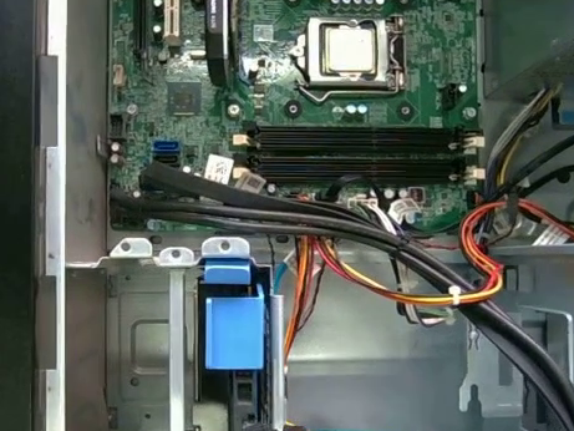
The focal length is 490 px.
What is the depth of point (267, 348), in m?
0.190
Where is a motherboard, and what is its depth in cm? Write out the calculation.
Pixel: (280, 70)
Endpoints: (110, 88), (477, 88)
Size in the image = 477 - 110 = 367 px
True size ≈ 24.4 cm
Distance from the camera = focal length * true size / size in the image = 490 * 24.4 / 367 = 32.6 cm
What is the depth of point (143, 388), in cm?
32.7
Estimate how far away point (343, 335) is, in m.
0.337
